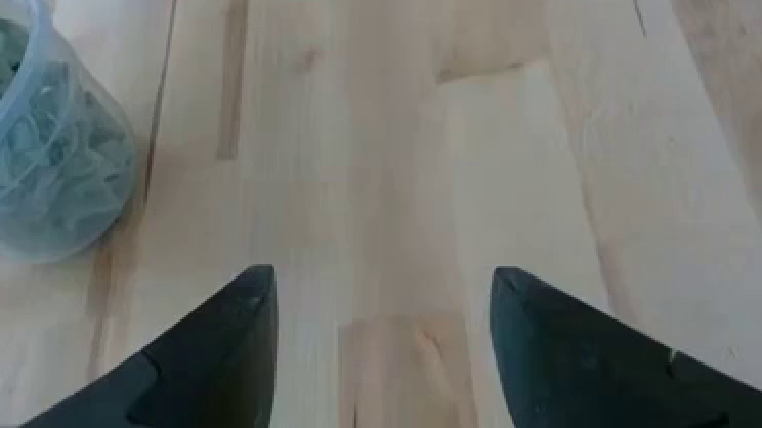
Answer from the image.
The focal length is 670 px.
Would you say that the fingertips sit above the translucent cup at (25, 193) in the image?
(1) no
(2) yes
1
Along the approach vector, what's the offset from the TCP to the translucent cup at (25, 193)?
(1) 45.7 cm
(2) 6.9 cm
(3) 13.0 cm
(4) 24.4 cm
3
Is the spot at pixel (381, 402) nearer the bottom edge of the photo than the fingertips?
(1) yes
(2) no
1
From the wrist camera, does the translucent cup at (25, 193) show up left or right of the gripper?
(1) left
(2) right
1
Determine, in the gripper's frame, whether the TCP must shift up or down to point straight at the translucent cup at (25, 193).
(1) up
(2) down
2
